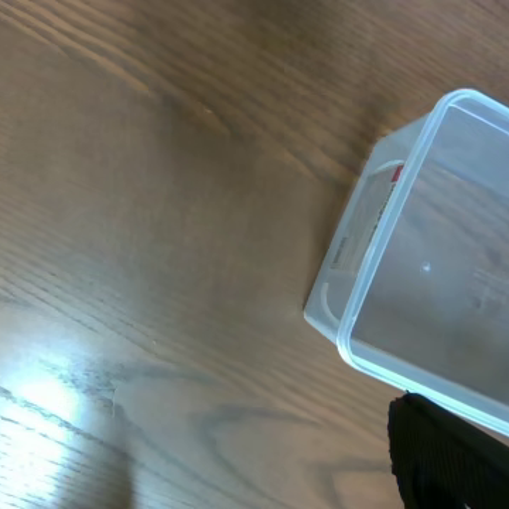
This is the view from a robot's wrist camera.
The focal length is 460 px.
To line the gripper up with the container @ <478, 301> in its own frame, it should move 9.5in to the right and 5.3in down.
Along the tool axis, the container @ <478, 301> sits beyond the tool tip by 10.3in.
